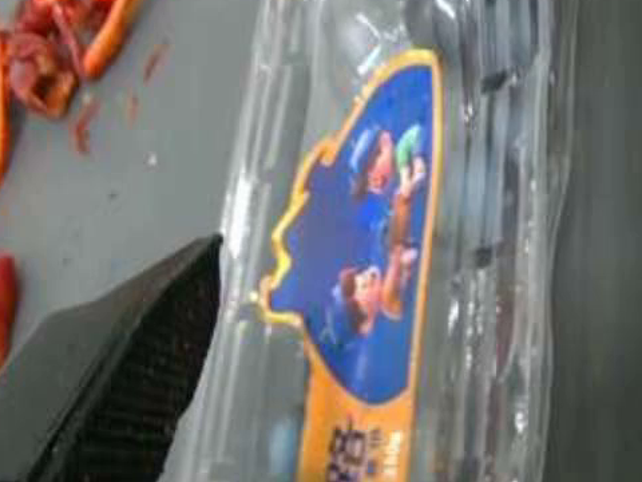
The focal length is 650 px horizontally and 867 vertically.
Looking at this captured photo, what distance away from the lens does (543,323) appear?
0.536 ft

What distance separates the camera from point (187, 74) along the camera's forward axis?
32.4 cm

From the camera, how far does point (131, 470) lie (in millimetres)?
95

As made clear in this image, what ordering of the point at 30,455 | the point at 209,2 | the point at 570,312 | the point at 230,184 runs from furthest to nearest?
the point at 209,2, the point at 230,184, the point at 570,312, the point at 30,455

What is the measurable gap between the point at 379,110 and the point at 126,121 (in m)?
0.201

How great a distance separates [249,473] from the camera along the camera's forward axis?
0.212 metres

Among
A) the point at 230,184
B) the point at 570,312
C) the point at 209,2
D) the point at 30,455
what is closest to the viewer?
the point at 30,455

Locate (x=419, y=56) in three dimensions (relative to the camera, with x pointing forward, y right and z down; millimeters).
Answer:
(179, 28, -38)

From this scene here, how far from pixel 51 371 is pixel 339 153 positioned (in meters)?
0.112

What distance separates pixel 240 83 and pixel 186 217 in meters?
0.049

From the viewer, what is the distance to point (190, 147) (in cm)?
30.2

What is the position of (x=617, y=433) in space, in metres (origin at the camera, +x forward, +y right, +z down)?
(0.143, 0.069, 0.034)

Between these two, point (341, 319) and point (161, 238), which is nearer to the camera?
point (341, 319)

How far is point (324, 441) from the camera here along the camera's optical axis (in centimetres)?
16.1

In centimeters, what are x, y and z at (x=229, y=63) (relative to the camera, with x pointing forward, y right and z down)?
(30.4, -4.0, -6.0)

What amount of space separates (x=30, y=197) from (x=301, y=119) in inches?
8.01

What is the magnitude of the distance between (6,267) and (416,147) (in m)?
0.259

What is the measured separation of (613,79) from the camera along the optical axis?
0.172 metres

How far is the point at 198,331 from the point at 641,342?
0.101 m

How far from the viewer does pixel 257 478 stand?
0.208 meters

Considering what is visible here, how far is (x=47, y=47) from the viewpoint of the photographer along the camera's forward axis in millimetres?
386

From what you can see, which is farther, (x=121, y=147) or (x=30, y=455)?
(x=121, y=147)

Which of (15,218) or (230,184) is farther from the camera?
(15,218)
